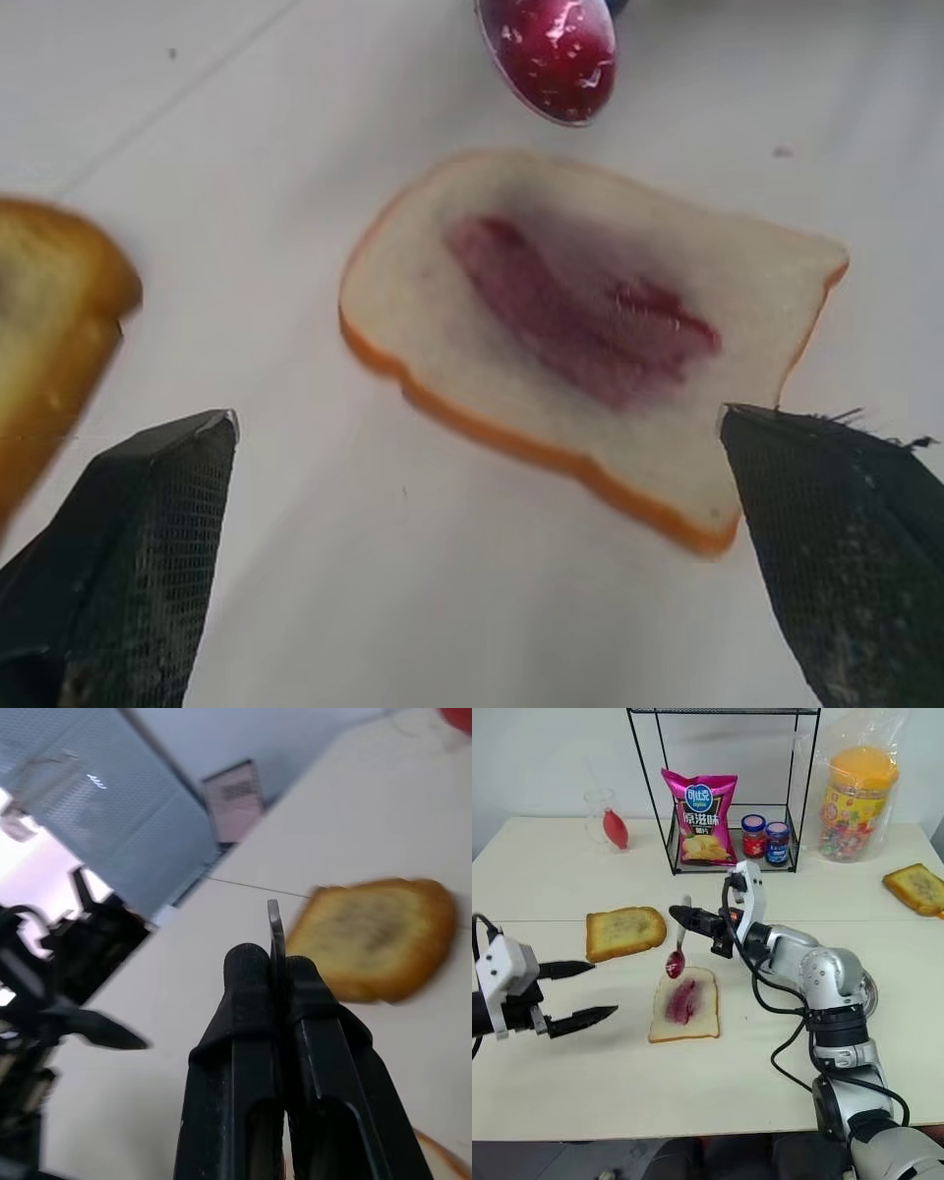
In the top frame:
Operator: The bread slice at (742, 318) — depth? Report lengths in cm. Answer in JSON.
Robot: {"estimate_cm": 20.5}
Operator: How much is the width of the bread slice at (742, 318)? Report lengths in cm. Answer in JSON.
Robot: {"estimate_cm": 13.2}
